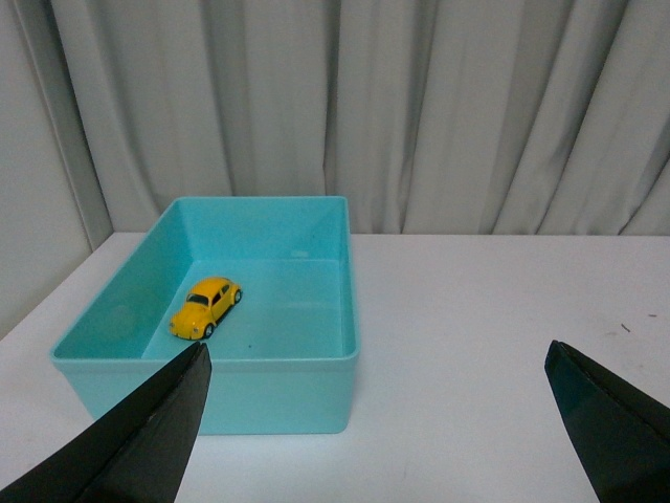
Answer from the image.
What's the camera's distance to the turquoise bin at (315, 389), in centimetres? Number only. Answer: 33.1
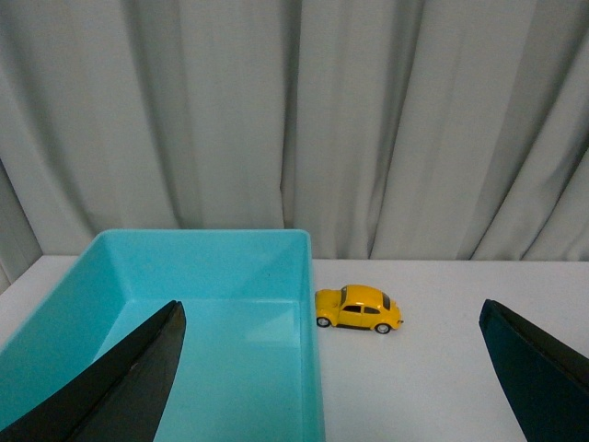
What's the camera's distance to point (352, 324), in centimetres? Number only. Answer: 42.4
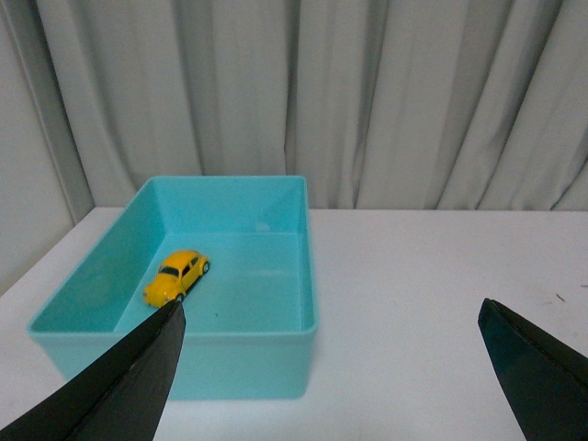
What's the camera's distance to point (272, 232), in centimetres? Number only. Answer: 60.8
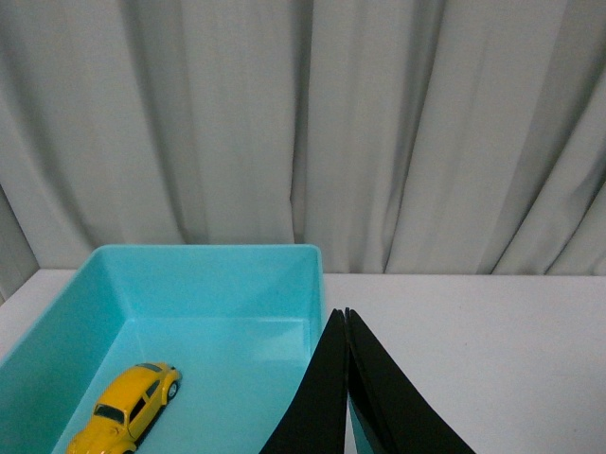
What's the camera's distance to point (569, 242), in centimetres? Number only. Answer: 49.3
